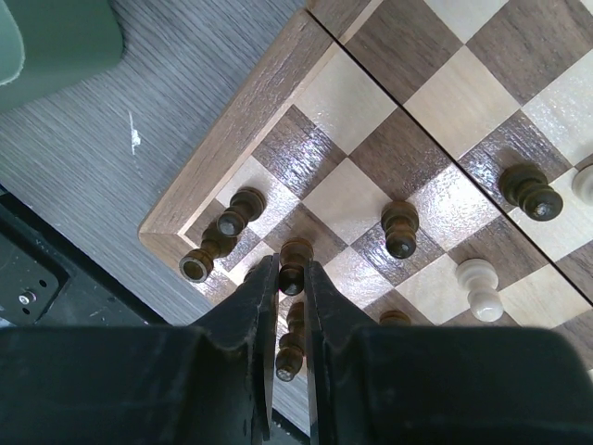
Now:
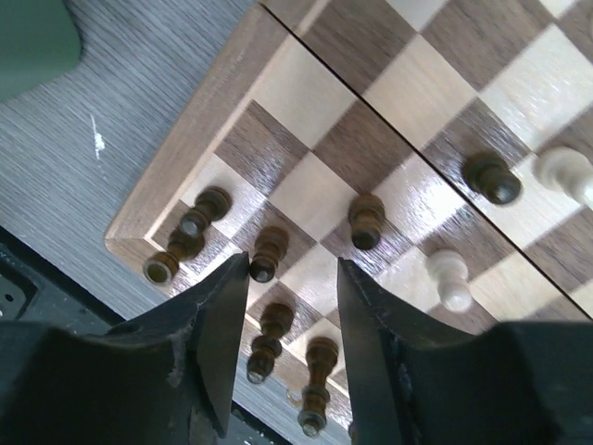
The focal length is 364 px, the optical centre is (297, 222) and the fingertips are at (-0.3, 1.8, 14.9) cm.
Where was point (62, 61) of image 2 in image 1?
[104, 59]
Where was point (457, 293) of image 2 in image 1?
[488, 303]
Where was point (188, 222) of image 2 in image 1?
[226, 222]
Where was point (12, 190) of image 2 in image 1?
[49, 181]
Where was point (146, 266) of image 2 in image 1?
[182, 263]
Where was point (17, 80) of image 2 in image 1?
[59, 76]
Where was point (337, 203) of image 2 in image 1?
[371, 208]
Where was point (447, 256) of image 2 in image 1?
[478, 265]
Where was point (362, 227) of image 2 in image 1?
[397, 235]
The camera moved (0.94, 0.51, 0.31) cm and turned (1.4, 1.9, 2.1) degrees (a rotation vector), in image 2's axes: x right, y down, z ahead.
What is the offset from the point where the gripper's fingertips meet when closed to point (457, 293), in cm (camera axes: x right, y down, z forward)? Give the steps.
Match in image 1: (488, 303)
Lens distortion: small
With the camera's turn undone = (488, 303) rotated by (-1.4, -1.9, -2.1) degrees = (477, 304)
Disparity in x = 477 - 457 = 20 px
Pixels from centre = 477 - 297 = 180 px
Depth = (focal length * move right - pixels from centre * move ahead) / disparity = (364 * 0.94 - 180 * 0.31) / 20 = (342.16 - 55.8) / 20 = 286.36 / 20 = 14.3 cm
Right of the camera = (x - centre x) * depth / focal length = (457 - 297) * 14.3 / 364 = 6.3 cm
Down from the camera = (y - centre y) * depth / focal length = (293 - 222) * 14.3 / 364 = 2.8 cm
Offset = (right, down, depth) - fingertips = (6.3, 2.8, 14.3) - (-0.3, 1.8, 14.9) = (6.6, 1.0, -0.6) cm
Between the fingers? no
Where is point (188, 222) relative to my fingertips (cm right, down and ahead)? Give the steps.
Match in image 1: (226, 222)
Lens distortion: small
With the camera's turn undone = (226, 222) rotated by (-1.4, -1.9, -2.1) degrees = (214, 234)
Disparity in x = 214 - 188 = 26 px
Pixels from centre = 214 - 297 = -83 px
Depth = (focal length * move right - pixels from centre * move ahead) / disparity = (364 * 0.94 - (-83) * 0.31) / 26 = (342.16 - (-25.73)) / 26 = 367.89 / 26 = 14.1 cm
Right of the camera = (x - centre x) * depth / focal length = (188 - 297) * 14.1 / 364 = -4.2 cm
Down from the camera = (y - centre y) * depth / focal length = (222 - 222) * 14.1 / 364 = 0.0 cm
Offset = (right, down, depth) - fingertips = (-4.2, 0.0, 14.1) - (-0.3, 1.8, 14.9) = (-3.9, -1.8, -0.8) cm
Between the fingers? maybe
